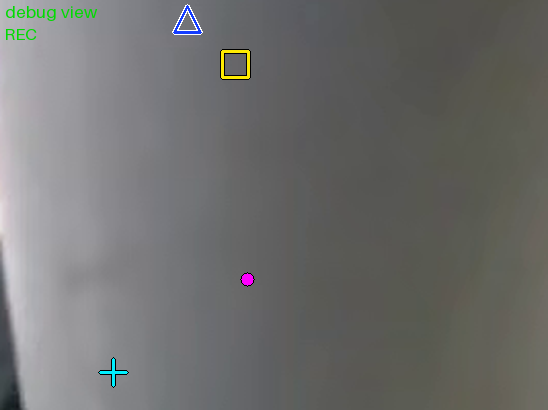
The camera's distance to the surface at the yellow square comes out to 0.04 m.
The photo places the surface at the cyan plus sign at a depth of 0.06 m.
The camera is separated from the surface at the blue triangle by 0.04 m.
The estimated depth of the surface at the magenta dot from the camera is 0.05 m.
